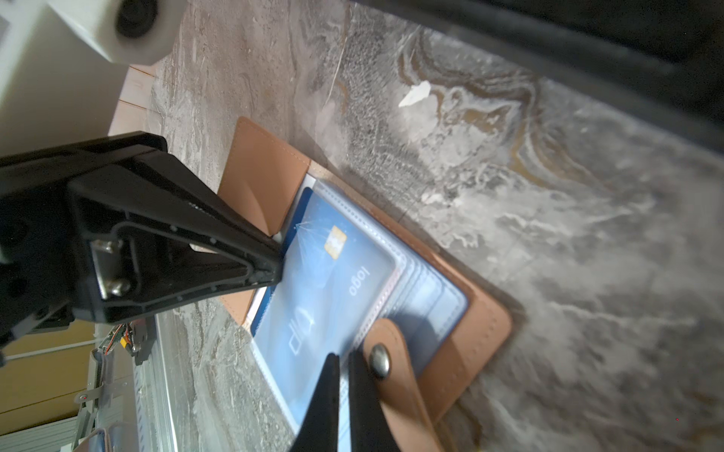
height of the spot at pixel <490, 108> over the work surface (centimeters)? 0.0 centimeters
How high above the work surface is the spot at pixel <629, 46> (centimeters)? 3.4 centimeters
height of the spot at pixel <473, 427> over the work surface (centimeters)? 0.0 centimeters
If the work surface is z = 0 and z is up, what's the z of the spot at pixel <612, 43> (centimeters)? 3.4 centimeters
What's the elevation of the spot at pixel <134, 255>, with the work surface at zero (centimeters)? 6.4 centimeters
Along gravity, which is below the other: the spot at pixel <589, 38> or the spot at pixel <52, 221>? The spot at pixel <589, 38>
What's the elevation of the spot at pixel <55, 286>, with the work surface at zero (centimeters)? 8.6 centimeters
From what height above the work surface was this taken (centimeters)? 8.7 centimeters
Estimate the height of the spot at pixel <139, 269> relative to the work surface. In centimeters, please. 6.1 centimeters
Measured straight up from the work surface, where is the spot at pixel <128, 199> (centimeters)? 7.0 centimeters
